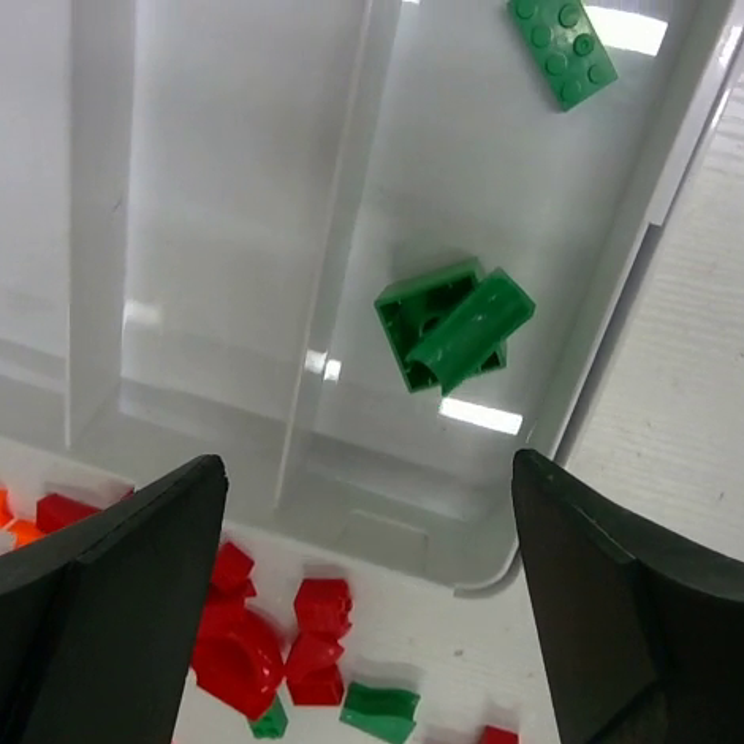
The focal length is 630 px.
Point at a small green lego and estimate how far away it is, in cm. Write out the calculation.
Location: (380, 713)
Edge pixels: (344, 704), (415, 722)
Apparent span = sqrt((415 - 344)^2 + (722 - 704)^2) = 73 px
True span: about 3.3 cm
Distance = focal length * true span / apparent span = 630 * 3.3 / 73 = 28.5 cm
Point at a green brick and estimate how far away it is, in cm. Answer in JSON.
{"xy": [271, 727], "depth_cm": 30.8}
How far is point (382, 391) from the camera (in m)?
0.224
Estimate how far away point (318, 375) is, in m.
0.223
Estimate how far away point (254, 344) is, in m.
0.226
